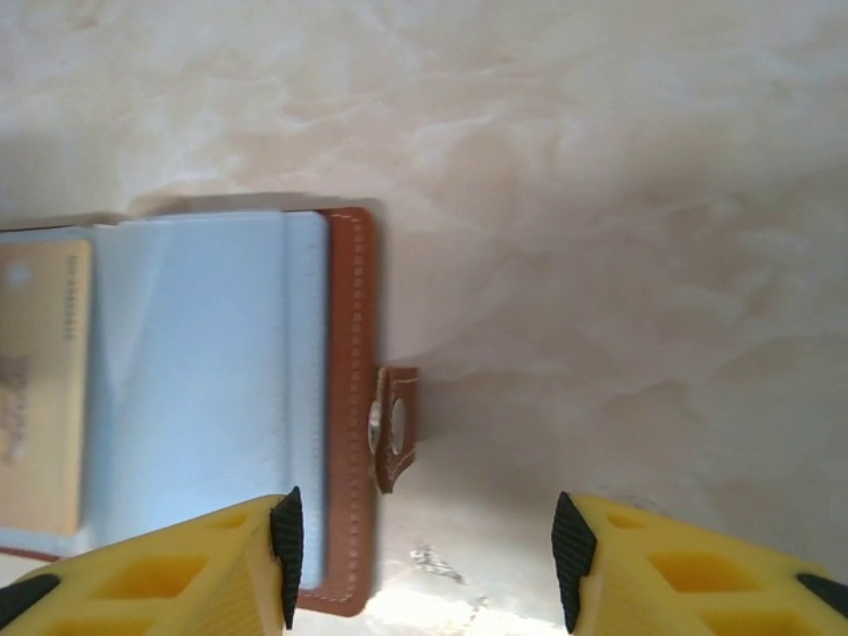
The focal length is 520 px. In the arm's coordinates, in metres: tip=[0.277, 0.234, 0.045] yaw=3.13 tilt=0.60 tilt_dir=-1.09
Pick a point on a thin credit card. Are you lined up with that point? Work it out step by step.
Thin credit card: at (45, 277)
Where the gripper would land if it went straight down: (472, 477)
Error right in the image ≈ -0.126 m
Error up in the image ≈ 0.054 m
Image right, in the arm's axes = (cos(yaw), sin(yaw)) = (cos(3.13), sin(3.13)) = (-1.000, 0.012)
Image up, in the arm's axes = (-sin(yaw), cos(yaw)) = (-0.012, -1.000)
Move = error right × image right + error up × image up = -0.126 × (-1.000, 0.012) + 0.054 × (-0.012, -1.000) = (0.125, -0.056) m
Goal = tip + move = (0.277, 0.234) + (0.125, -0.056) = (0.402, 0.178) m
Distance to move = √(0.125² + (-0.056)²) = 0.137 m
Lined up (within 0.02 m)? 0.137 ≥ 0.02, so no
